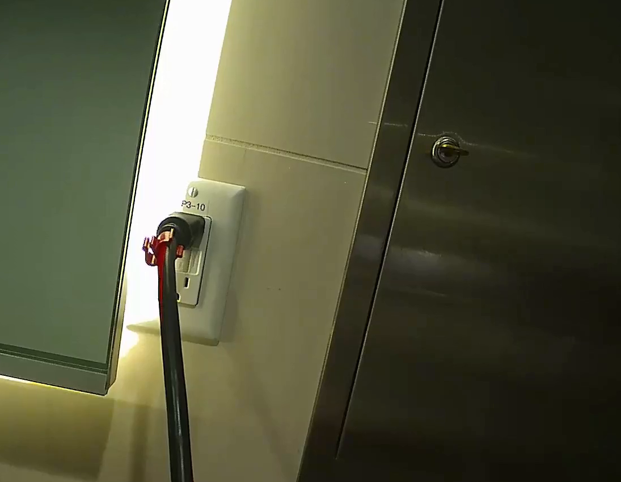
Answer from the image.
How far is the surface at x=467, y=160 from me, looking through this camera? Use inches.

Its depth is about 16.9 inches.

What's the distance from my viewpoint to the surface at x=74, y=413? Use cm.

Somewhere near 41.8 centimeters.

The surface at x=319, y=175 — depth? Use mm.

About 425 millimeters.

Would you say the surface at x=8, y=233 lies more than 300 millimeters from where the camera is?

yes

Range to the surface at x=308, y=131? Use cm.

I'd say 42.3 centimeters.

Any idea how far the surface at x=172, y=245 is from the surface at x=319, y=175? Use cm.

13.4 centimeters

